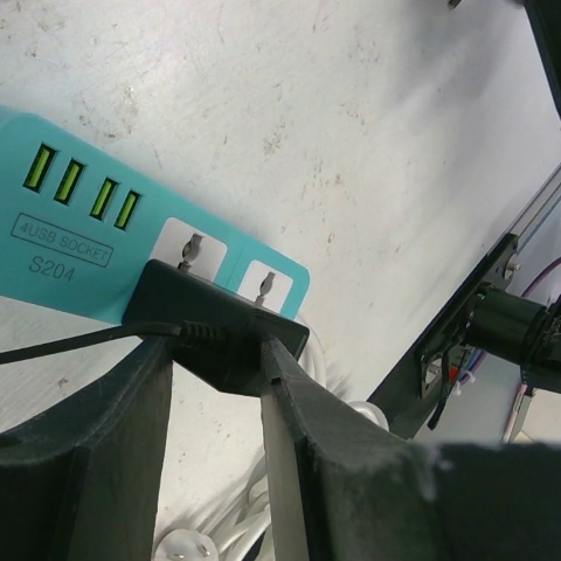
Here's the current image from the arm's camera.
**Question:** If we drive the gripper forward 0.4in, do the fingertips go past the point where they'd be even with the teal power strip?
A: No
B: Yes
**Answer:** A: No

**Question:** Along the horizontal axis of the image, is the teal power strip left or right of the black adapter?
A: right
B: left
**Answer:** B: left

